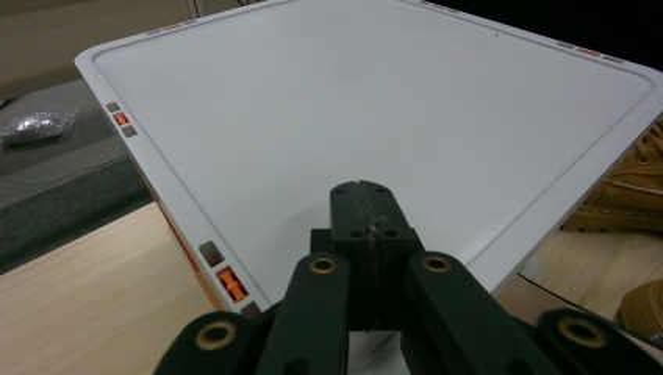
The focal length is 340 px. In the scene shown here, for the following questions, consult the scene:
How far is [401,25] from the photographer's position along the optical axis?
23.8 centimetres

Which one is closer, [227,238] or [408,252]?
[408,252]

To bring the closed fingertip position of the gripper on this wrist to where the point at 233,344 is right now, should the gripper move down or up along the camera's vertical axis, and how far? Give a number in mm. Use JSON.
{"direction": "down", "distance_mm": 18}

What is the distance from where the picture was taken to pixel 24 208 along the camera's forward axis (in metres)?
1.176

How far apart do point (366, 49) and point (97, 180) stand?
1.405 meters

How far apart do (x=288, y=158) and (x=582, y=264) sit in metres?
0.296

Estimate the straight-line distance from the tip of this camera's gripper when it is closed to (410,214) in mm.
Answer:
20

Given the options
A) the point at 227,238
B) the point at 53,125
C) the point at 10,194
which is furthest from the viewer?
the point at 53,125

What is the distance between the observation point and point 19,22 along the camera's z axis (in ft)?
3.327

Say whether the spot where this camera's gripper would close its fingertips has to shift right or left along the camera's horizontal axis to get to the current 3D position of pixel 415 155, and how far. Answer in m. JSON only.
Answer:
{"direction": "right", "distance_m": 0.025}

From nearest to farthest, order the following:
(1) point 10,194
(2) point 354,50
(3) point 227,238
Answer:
(3) point 227,238, (2) point 354,50, (1) point 10,194

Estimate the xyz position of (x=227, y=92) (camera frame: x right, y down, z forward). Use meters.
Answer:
(-0.054, -0.049, 0.176)

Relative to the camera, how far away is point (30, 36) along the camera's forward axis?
104.7cm

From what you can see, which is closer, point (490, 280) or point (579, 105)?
point (490, 280)

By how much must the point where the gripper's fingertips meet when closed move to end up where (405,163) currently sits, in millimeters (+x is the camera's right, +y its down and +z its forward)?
(20, -17, 23)

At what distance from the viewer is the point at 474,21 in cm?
24.2

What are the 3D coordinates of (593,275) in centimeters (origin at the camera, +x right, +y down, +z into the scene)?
(22.5, 7.6, 28.9)

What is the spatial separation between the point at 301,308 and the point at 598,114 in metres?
0.170

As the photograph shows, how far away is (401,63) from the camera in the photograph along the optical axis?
198 mm

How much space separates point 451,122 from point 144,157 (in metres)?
0.133

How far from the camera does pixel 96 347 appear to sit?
24.9cm

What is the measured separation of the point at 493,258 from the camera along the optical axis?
0.331ft

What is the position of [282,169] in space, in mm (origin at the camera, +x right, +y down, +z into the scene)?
(-19, -7, 134)

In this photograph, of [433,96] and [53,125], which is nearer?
[433,96]

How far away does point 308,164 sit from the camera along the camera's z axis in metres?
0.137

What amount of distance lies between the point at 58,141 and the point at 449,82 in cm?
177.9

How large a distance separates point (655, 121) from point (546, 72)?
0.055 m
